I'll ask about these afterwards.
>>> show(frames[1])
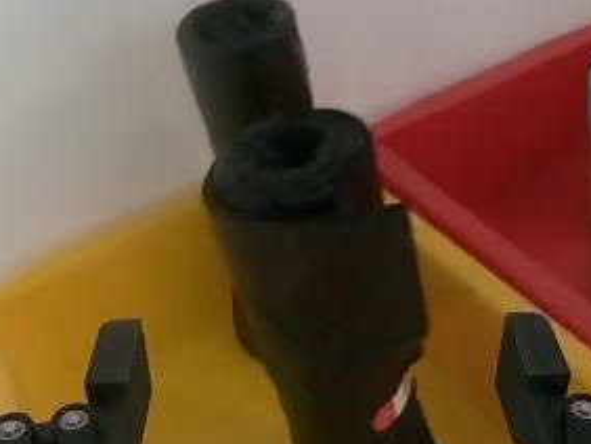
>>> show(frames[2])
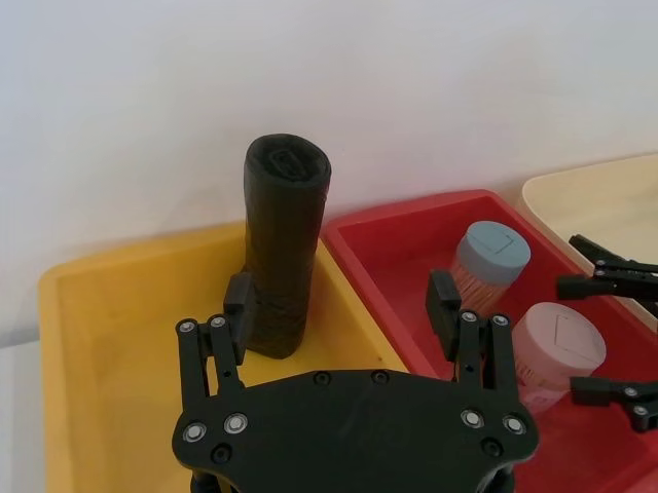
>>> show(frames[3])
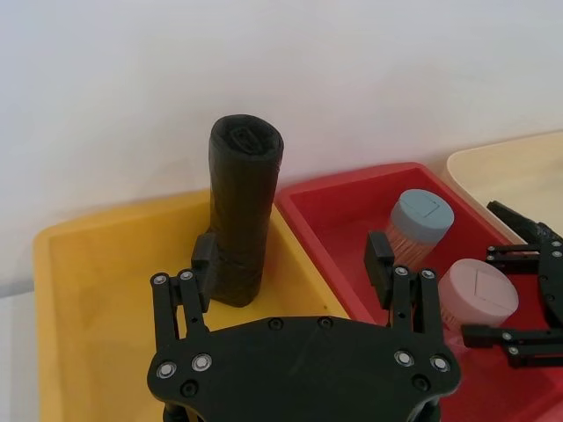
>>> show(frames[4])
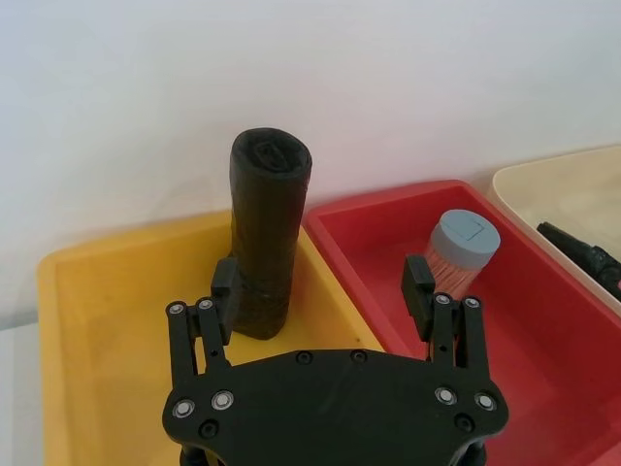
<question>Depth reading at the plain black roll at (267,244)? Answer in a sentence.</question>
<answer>Relative to the camera, the plain black roll at (267,244) sits at a depth of 22.9 cm.</answer>
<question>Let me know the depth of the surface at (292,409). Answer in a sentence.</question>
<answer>The estimated depth of the surface at (292,409) from the camera is 10.4 cm.</answer>
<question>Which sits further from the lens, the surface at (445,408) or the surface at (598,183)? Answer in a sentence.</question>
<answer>Of the two, the surface at (598,183) and the surface at (445,408), the farther is the surface at (598,183).</answer>
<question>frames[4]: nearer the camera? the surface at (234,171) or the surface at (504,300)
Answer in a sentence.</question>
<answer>Comparing the surface at (234,171) with the surface at (504,300), the nearer to the camera is the surface at (234,171).</answer>
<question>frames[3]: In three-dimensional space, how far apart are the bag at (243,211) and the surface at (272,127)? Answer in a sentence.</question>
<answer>In the real scene, the bag at (243,211) and the surface at (272,127) are separated by 5.6 cm, point to point.</answer>
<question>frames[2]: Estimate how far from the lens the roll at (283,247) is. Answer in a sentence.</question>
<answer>Looking through the camera, the roll at (283,247) is about 22.2 cm away.</answer>
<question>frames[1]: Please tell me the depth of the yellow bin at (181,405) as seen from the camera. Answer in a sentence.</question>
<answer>From the look of it, the yellow bin at (181,405) is 37.3 cm from the camera.</answer>
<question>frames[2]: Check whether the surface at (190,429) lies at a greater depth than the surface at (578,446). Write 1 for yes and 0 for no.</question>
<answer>0</answer>
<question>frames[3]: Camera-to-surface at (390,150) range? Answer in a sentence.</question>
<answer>In camera coordinates, the surface at (390,150) has a depth of 37.6 cm.</answer>
